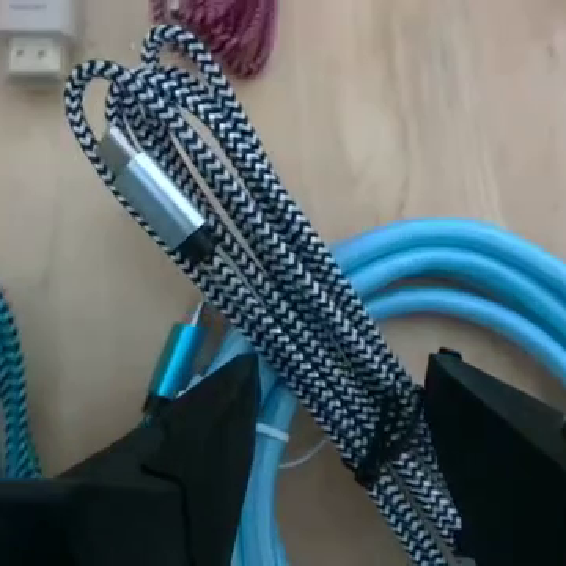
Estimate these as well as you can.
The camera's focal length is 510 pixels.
If the light blue coil were put where the silver USB plug is and the silver USB plug where the light blue coil is, would the silver USB plug be moving away from the camera? Answer: Yes
Suppose you tipped the photo onto its side so its top edge faced right. Which of the light blue coil or the silver USB plug would sit nearer the right edge? Answer: The silver USB plug
Which side edge of the image is the light blue coil not nearer to than the silver USB plug, left or right? Answer: Left
Would the light blue coil need a longer hook than the silver USB plug to pull it in to the camera? Answer: Yes
To wedge a folded napkin into the gap between the silver USB plug and the light blue coil, which side of the silver USB plug should it go against, from the camera's view: right or left? Answer: Right
